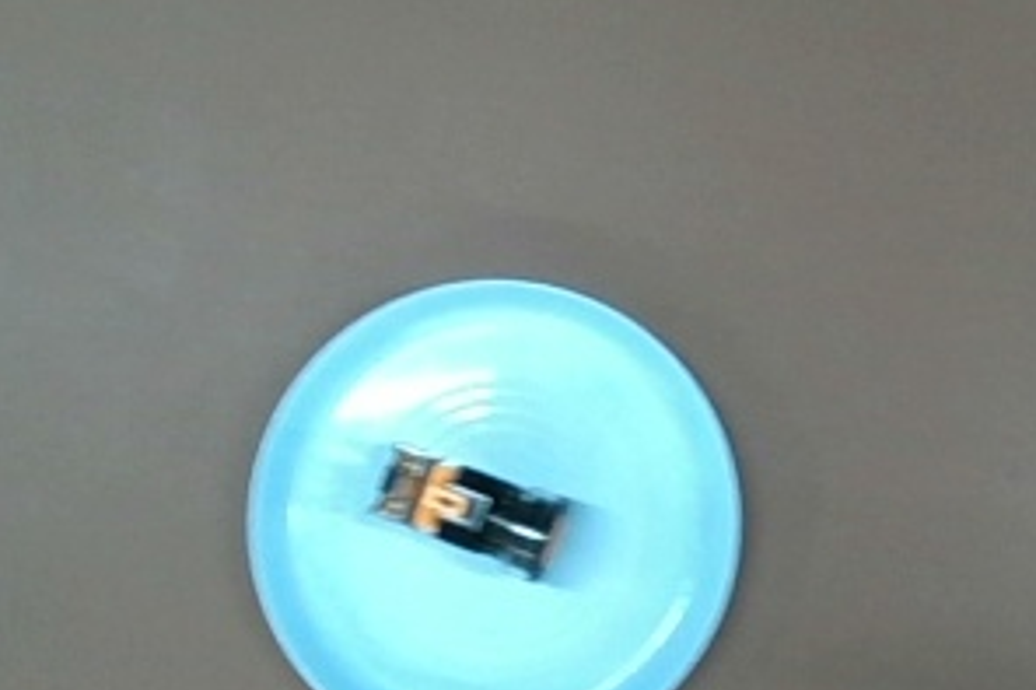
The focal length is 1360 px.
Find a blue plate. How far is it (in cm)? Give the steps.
Pixel: (467, 663)
Edges: (250, 523), (740, 523)
Size in pixels = 740 − 250 = 490 px
Real size ≈ 18.9 cm
Depth = focal length × real size / size in pixels = 1360 × 18.9 / 490 = 52.5 cm
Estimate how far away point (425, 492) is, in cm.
50.5
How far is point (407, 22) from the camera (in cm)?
54.9
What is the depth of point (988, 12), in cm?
55.7
